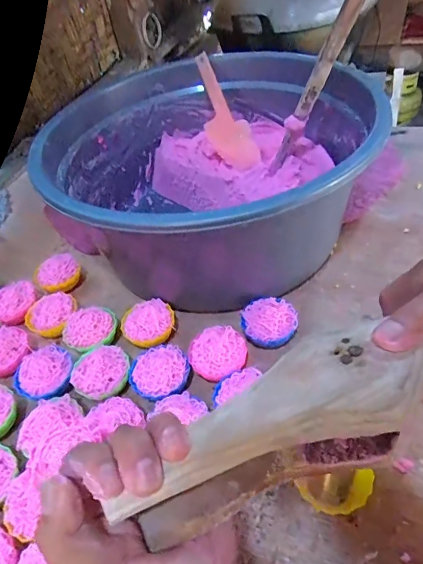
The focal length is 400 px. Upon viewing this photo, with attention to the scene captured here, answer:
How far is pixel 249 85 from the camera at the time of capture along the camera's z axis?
60.0 centimetres

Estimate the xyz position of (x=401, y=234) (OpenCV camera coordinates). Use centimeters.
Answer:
(25.1, -6.3, 53.3)

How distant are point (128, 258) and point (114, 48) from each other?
0.87m

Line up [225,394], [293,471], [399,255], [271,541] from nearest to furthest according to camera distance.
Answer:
1. [293,471]
2. [271,541]
3. [225,394]
4. [399,255]

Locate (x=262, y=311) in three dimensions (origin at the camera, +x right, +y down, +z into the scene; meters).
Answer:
(0.056, 0.032, 0.439)

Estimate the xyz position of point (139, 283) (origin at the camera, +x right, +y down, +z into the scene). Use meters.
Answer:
(-0.089, 0.002, 0.501)

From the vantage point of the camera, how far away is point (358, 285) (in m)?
0.49

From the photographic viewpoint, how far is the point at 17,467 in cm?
36.3

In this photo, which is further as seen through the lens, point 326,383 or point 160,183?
point 160,183

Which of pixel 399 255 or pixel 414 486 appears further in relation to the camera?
pixel 399 255

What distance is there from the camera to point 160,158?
63.9 centimetres

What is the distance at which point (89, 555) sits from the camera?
0.18 m

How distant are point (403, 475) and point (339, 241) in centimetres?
29.2

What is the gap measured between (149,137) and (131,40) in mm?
622

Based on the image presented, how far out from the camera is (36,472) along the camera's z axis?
0.33m

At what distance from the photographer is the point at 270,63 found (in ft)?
1.89

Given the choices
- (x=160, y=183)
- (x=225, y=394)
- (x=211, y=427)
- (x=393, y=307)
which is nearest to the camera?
(x=211, y=427)

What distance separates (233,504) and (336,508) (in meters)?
0.13

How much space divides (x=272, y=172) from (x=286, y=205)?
0.610 feet

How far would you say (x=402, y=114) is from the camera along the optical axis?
210.7 cm

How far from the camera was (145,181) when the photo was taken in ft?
2.19

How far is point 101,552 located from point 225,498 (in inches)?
2.60

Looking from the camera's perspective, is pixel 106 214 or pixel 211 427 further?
pixel 106 214
